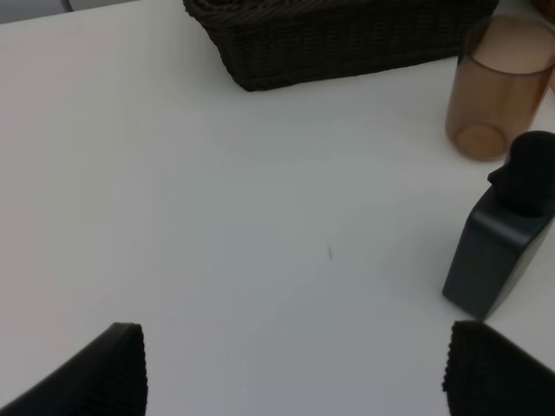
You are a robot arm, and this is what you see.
What is the depth gap between the gripper fingertips and the dark green pump bottle seen at [499, 251], along the approach direction only (mm)? No need to be exact. 152 mm.
How should I move, left or right, to get my gripper in line with the dark green pump bottle seen at [499, 251]? Right.
